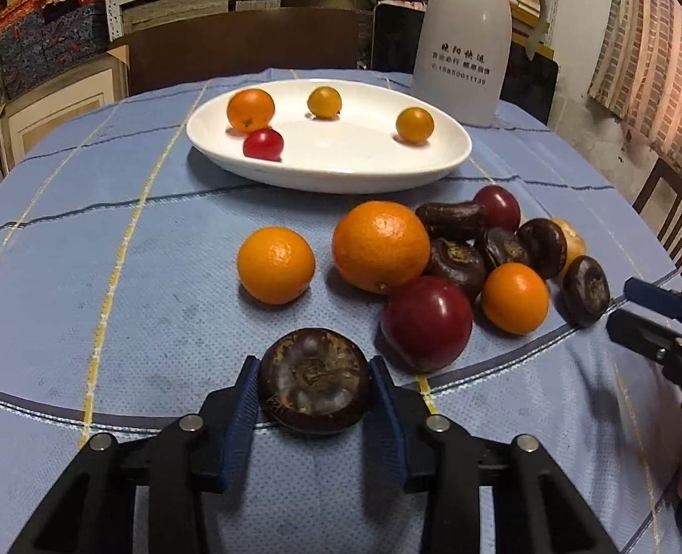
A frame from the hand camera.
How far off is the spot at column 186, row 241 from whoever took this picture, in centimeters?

Approx. 17.4 centimeters.

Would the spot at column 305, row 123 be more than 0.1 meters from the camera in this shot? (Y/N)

Y.

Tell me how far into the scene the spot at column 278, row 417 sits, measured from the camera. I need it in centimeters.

Approx. 10.1 centimeters.

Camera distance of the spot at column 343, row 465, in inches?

Approx. 4.1 inches.

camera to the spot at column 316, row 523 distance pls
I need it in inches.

Approx. 3.5 inches.

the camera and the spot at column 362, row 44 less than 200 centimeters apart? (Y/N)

Y.

